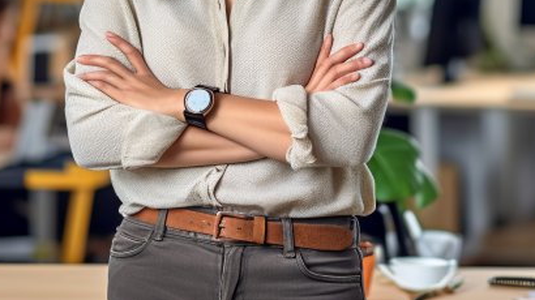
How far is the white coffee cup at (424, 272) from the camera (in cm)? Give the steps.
Opposite edges: (383, 269), (457, 269)
Physical size ≈ 12.4 cm
Apparent size = 457 - 383 = 74 px
Focal length ≈ 1390 px
Distance from the camera = focal length * physical size / apparent size = 1390 * 12.4 / 74 = 232.9 cm
